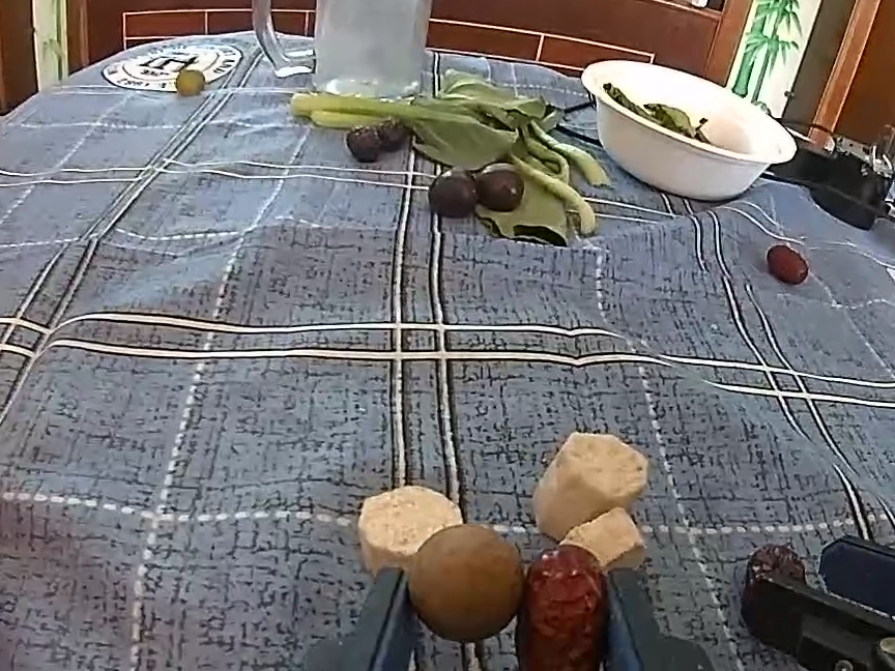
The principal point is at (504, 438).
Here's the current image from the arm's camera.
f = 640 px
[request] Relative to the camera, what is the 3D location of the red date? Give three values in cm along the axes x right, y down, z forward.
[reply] [1.0, 3.6, 10.6]
